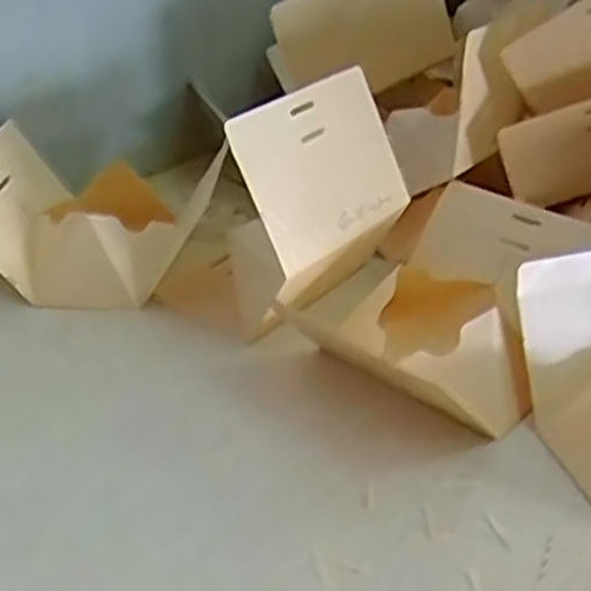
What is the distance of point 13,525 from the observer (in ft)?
1.321

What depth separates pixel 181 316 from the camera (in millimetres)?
571

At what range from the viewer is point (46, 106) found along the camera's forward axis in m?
0.655

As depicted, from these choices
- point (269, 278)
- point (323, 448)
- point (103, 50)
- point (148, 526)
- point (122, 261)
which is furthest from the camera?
point (103, 50)

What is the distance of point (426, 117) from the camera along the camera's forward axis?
57.9 centimetres

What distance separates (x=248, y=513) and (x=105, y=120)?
0.405 m

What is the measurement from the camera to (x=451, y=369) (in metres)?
0.459

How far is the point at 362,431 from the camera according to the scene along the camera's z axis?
0.460m

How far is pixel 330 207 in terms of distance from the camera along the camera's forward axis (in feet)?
1.694

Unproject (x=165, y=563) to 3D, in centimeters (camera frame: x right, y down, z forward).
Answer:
(-5.9, 12.2, 38.8)

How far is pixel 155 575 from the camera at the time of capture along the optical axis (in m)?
0.382

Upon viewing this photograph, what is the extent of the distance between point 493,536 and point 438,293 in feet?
0.588

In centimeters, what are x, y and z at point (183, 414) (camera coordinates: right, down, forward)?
(-6.2, 6.6, 47.2)

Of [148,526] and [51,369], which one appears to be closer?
[148,526]

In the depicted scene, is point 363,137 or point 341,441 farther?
point 363,137

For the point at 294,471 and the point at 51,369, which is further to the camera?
the point at 51,369

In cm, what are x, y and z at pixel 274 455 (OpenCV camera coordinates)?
(-1.1, 8.3, 44.2)

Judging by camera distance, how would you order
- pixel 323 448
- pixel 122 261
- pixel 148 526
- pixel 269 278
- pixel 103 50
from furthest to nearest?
pixel 103 50, pixel 122 261, pixel 269 278, pixel 323 448, pixel 148 526

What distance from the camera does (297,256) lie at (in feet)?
1.600

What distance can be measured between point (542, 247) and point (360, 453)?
0.594 ft

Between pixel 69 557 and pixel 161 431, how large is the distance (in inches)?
3.56

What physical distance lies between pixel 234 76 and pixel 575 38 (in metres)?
0.329

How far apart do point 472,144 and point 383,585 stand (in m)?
0.306
